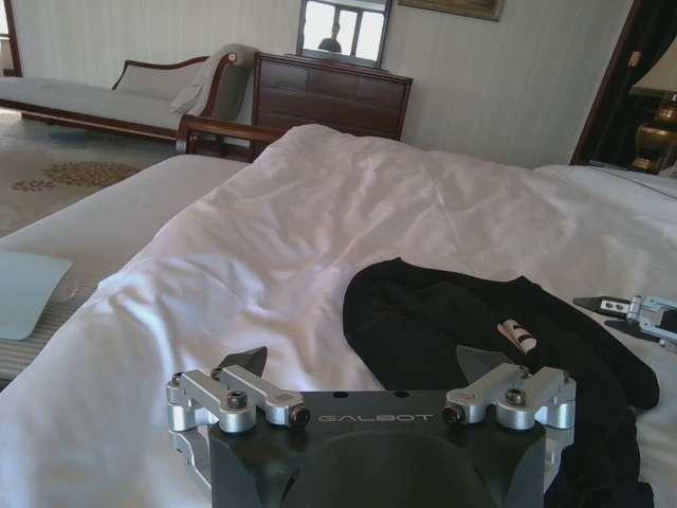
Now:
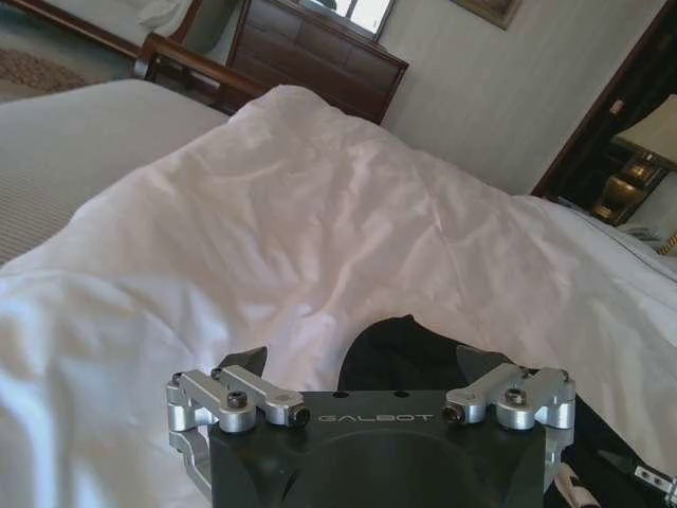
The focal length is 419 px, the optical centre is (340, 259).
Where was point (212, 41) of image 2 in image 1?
[236, 109]
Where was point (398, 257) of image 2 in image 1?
[399, 229]
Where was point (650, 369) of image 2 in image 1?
[656, 278]
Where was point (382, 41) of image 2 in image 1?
[384, 66]
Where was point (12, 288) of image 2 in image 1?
[127, 272]
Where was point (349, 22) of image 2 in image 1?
[354, 58]
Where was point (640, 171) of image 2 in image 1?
[669, 114]
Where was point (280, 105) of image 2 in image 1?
[294, 142]
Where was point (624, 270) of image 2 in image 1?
[646, 206]
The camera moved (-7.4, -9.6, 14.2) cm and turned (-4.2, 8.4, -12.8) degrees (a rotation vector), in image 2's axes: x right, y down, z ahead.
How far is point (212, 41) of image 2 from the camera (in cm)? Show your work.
Match in image 1: (236, 109)
Lens distortion: small
With the camera's turn undone = (236, 109) rotated by (4.2, -8.4, 12.8) degrees = (207, 38)
Disparity in x = 207 - 212 = -5 px, too small to triangulate
Depth by eye: about 289.7 cm
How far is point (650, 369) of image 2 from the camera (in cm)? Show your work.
Match in image 1: (656, 278)
Lens distortion: small
With the camera's turn undone = (656, 278) rotated by (4.2, -8.4, 12.8) degrees = (560, 304)
Disparity in x = 560 - 650 = -90 px
Pixels from centre = 560 - 340 = 220 px
Depth = (focal length * move right - pixels from centre * move ahead) / disparity = (419 * (-7.4) - 220 * 14.2) / (-90) = (-3100.6 - 3124) / (-90) = -6224.6 / (-90) = 69.2 cm
